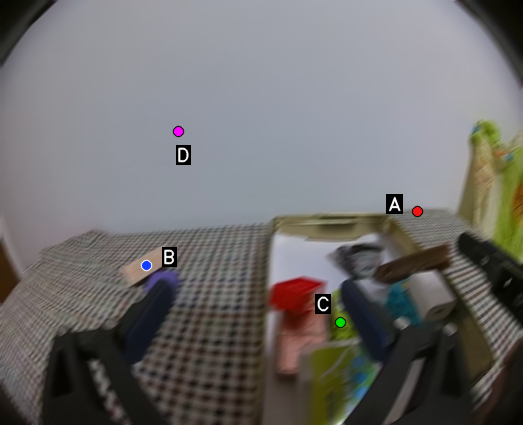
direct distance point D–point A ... 56.9 centimeters.
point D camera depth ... 32.3 centimeters.
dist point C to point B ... 23.1 centimeters.
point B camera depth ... 22.8 centimeters.
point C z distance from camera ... 13.8 centimeters.
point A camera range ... 38.6 centimeters.
